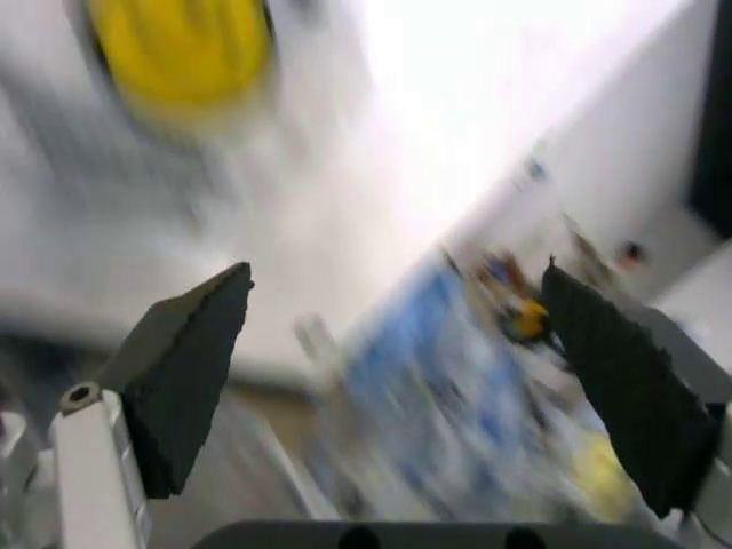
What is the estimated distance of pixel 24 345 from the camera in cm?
43.5

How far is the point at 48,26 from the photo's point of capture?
0.717ft

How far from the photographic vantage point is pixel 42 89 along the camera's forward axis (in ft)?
0.748

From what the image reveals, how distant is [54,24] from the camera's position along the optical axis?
219mm

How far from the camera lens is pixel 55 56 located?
8.82 inches

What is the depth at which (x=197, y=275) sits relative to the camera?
16.85 inches
